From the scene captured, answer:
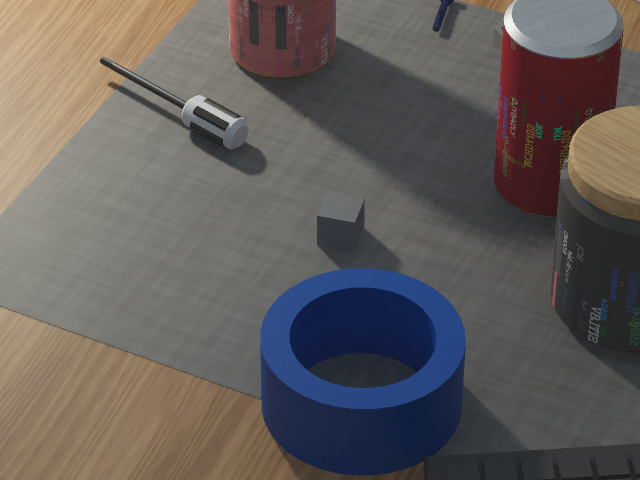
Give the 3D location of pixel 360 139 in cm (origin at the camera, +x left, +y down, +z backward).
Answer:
(-2.4, -6.0, -148.9)

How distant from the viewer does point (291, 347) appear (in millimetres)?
1306

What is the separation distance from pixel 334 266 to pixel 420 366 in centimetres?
9.9

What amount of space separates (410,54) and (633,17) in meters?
0.15

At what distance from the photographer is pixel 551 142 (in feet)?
4.57

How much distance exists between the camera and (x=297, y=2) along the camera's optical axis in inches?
58.76

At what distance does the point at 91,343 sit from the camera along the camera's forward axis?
1355mm

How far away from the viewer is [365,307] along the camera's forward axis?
132.8cm

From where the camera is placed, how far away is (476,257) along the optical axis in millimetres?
1409

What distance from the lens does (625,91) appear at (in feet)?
5.00

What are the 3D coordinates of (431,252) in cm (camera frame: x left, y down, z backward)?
(-6.3, 0.7, -141.2)

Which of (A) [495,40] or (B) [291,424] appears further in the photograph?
(A) [495,40]

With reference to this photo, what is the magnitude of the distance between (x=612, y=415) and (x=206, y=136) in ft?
1.03

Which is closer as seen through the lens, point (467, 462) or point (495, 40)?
point (467, 462)

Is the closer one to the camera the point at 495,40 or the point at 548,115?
the point at 548,115

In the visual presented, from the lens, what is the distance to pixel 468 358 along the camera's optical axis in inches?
53.02

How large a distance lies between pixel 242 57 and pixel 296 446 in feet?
1.08
